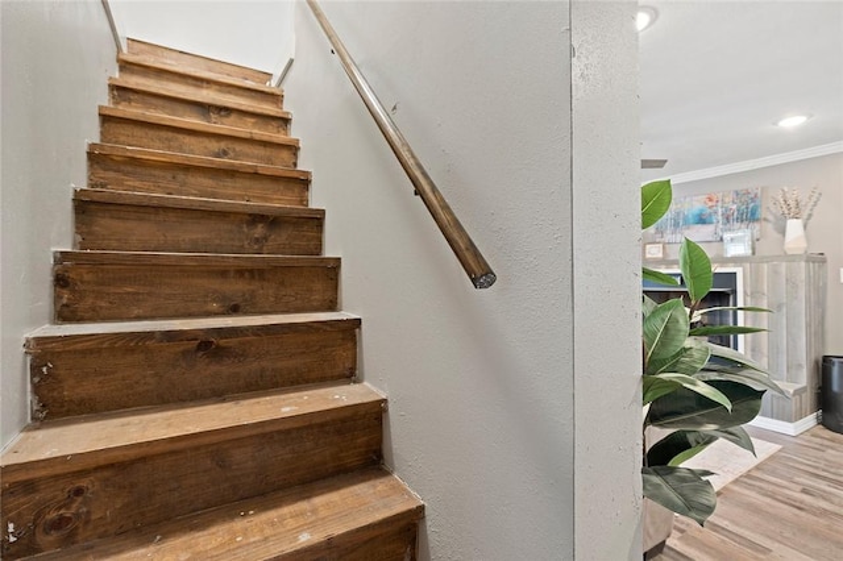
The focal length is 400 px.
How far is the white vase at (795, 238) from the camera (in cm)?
354.3
